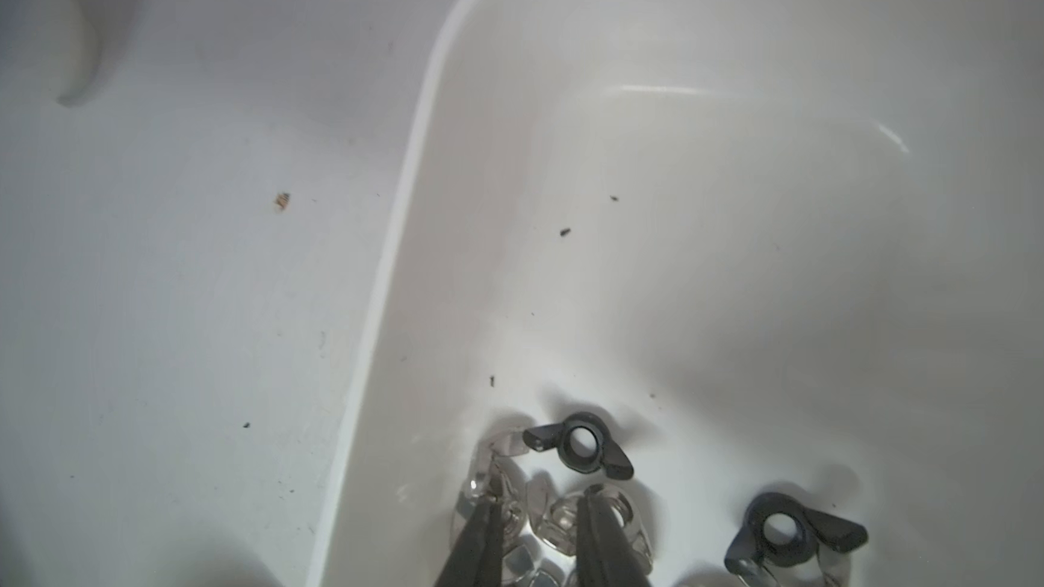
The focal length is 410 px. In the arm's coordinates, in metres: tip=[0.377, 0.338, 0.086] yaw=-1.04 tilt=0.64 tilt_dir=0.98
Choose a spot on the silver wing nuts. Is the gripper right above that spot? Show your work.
Silver wing nuts: pixel (557, 522)
Spot straight below the gripper: (557, 440)
Error right in the image ~ -0.001 m
Error up in the image ~ -0.027 m
Image right, in the arm's axes = (cos(yaw), sin(yaw)) = (cos(-1.04), sin(-1.04)) = (0.506, -0.862)
Image up, in the arm's axes = (-sin(yaw), cos(yaw)) = (0.862, 0.506)
Move = error right * image right + error up * image up = -0.001 * (0.506, -0.862) + (-0.027) * (0.862, 0.506) = (-0.024, -0.013) m
Goal = tip + move = (0.377, 0.338) + (-0.024, -0.013) = (0.353, 0.325) m
Distance to move = sqrt((-0.024)**2 + (-0.013)**2) = 0.027 m
Lined up (within 0.02 m)? 0.027 >= 0.02, so no
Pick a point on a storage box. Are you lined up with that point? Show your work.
Storage box: pixel (719, 219)
Spot straight below the gripper: (557, 440)
Error right in the image ~ 0.056 m
Error up in the image ~ 0.075 m
Image right, in the arm's axes = (cos(yaw), sin(yaw)) = (cos(-1.04), sin(-1.04)) = (0.506, -0.862)
Image up, in the arm's axes = (-sin(yaw), cos(yaw)) = (0.862, 0.506)
Move = error right * image right + error up * image up = 0.056 * (0.506, -0.862) + 0.075 * (0.862, 0.506) = (0.093, -0.010) m
Goal = tip + move = (0.377, 0.338) + (0.093, -0.010) = (0.470, 0.328) m
Distance to move = sqrt(0.093**2 + (-0.010)**2) = 0.094 m
Lined up (within 0.02 m)? 0.094 >= 0.02, so no
